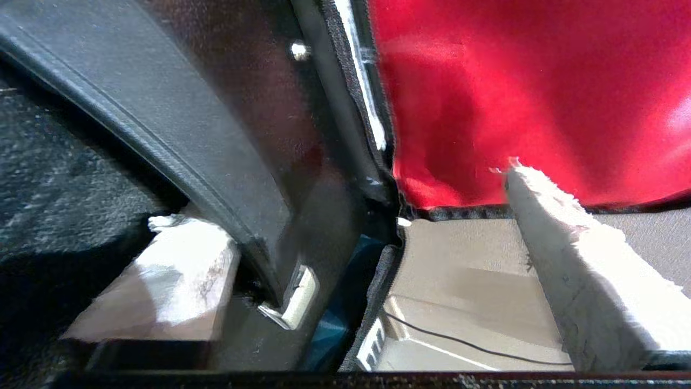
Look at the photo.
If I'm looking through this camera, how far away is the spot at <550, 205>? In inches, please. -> 3.5 in
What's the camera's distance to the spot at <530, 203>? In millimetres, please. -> 96 mm
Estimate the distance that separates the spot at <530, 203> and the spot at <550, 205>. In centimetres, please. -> 0.7 cm
